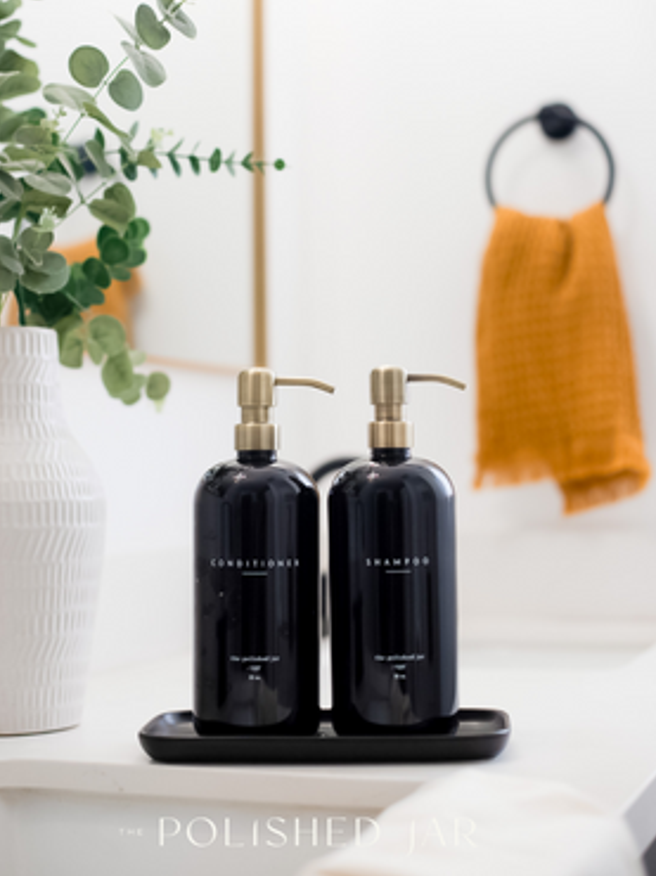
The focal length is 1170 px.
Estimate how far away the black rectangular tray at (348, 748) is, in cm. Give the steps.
Edge pixels: (139, 736), (508, 736)
Actual span ≈ 19.0 cm
Span in pixels = 508 - 139 = 369 px
Depth = focal length · actual span / span in pixels = 1170 · 19.0 / 369 = 60.2 cm
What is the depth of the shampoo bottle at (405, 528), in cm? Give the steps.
Edge pixels: (396, 366), (387, 731)
Actual span ≈ 19.1 cm
Span in pixels = √((396 - 387)² + (731 - 366)²) = 365 px
Depth = focal length · actual span / span in pixels = 1170 · 19.1 / 365 = 61.2 cm
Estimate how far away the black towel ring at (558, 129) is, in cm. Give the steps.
Edge pixels: (486, 162), (614, 162)
Actual span ≈ 16.0 cm
Span in pixels = 614 - 486 = 128 px
Depth = focal length · actual span / span in pixels = 1170 · 16.0 / 128 = 146.2 cm
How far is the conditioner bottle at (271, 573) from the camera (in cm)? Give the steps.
Edge pixels: (266, 368), (250, 731)
Actual span ≈ 19.0 cm
Span in pixels = √((266 - 250)² + (731 - 368)²) = 363 px
Depth = focal length · actual span / span in pixels = 1170 · 19.0 / 363 = 61.2 cm
